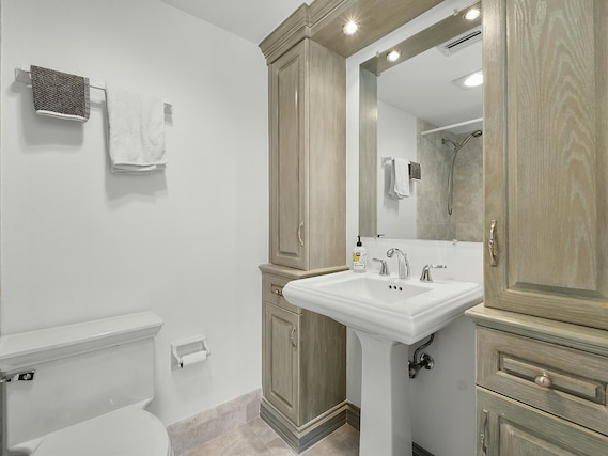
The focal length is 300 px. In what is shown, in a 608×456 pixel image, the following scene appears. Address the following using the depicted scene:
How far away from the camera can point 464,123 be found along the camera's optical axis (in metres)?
1.41

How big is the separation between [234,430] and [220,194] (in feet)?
4.79

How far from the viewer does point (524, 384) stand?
79 cm

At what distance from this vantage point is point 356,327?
3.81ft

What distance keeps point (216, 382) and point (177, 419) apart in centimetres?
26

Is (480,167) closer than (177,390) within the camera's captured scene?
Yes

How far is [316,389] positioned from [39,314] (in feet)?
4.69

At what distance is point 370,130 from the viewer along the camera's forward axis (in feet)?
5.99

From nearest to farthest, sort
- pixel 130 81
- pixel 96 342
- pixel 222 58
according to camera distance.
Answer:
pixel 96 342
pixel 130 81
pixel 222 58

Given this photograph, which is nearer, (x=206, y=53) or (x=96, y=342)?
(x=96, y=342)

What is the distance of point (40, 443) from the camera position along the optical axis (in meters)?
1.14

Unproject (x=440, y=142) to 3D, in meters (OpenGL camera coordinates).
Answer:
(0.71, 0.44, -1.50)

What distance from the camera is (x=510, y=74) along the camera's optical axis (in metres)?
0.85

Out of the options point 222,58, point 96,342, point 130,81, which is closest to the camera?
point 96,342

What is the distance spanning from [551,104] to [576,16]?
214 mm

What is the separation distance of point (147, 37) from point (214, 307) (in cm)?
154

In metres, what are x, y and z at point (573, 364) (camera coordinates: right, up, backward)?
(0.67, -0.34, -0.71)

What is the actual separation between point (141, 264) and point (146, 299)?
0.63 feet

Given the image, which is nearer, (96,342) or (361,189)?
(96,342)

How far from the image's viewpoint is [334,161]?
1.87m

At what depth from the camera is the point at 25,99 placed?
134 cm

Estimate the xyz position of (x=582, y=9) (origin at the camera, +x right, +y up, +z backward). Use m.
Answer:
(0.71, 0.56, -0.72)

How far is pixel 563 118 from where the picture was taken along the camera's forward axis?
29.6 inches
